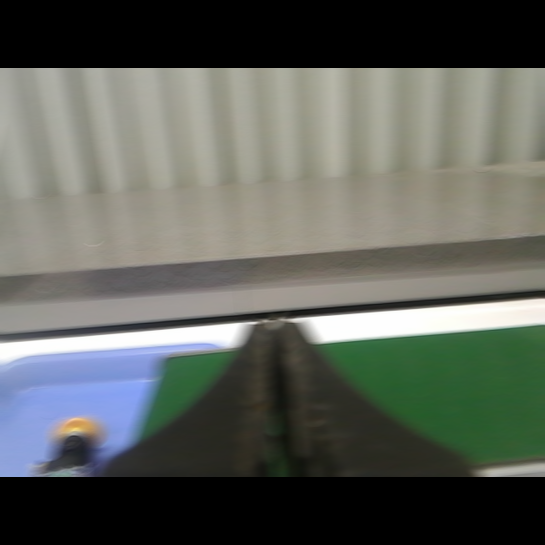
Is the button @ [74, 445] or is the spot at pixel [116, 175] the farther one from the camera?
spot at pixel [116, 175]

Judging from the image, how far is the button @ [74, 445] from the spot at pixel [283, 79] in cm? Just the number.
90.2

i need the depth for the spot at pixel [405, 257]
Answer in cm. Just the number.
57.1

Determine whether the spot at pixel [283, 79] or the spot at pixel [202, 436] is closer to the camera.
spot at pixel [202, 436]

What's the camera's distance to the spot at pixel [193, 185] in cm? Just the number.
111.1

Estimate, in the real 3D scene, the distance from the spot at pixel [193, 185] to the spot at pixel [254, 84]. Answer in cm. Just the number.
29.6

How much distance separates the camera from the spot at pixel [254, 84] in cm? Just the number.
101.5

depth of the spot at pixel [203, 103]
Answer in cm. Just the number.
101.0

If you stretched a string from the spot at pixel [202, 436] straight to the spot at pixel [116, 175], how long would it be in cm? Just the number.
113.0

